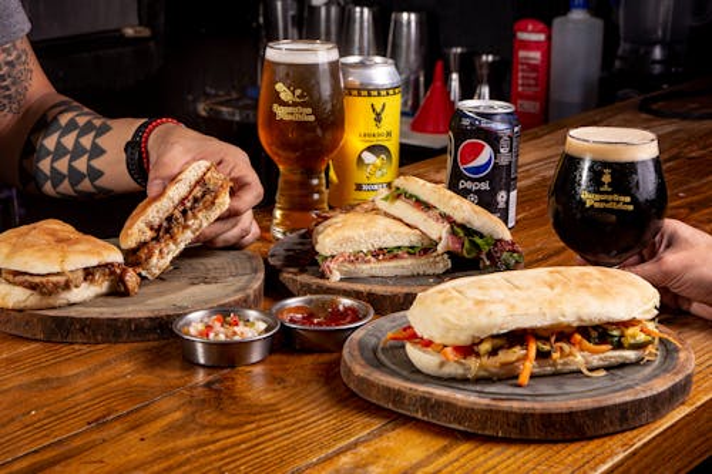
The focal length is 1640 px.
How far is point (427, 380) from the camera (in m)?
1.26
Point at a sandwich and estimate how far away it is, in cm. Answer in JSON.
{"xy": [533, 323], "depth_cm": 125.6}
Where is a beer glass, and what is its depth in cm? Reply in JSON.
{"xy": [299, 125], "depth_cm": 161.3}
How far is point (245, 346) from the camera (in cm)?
133.1
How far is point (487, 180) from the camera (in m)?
1.61
